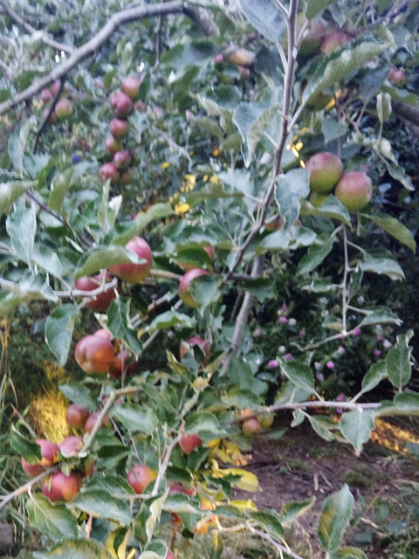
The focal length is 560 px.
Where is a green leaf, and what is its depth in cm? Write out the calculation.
Position in the image: (342, 64)
Endpoints: (303, 93), (382, 41)
Size in pixels = √((382 − 303)² + (93 − 41)²) = 95 px
True size ≈ 10.2 cm
Distance from the camera = focal length × true size ÷ size in pixels = 560 × 10.2 ÷ 95 = 60.1 cm
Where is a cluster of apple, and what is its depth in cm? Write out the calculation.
Position in the image: (120, 134)
Endpoints: (113, 183), (128, 77)
Size in pixels = √((128 − 113)² + (183 − 77)²) = 107 px
True size ≈ 25.9 cm
Distance from the camera = focal length × true size ÷ size in pixels = 560 × 25.9 ÷ 107 = 135.6 cm
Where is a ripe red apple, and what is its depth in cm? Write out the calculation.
Position in the image: (135, 268)
Endpoints: (126, 281), (145, 241)
Size in pixels = √((145 − 126)² + (281 − 241)²) = 44 px
True size ≈ 5.9 cm
Distance from the camera = focal length × true size ÷ size in pixels = 560 × 5.9 ÷ 44 = 75.1 cm
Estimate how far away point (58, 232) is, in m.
0.770
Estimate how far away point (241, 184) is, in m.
0.728
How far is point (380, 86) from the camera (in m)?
0.873
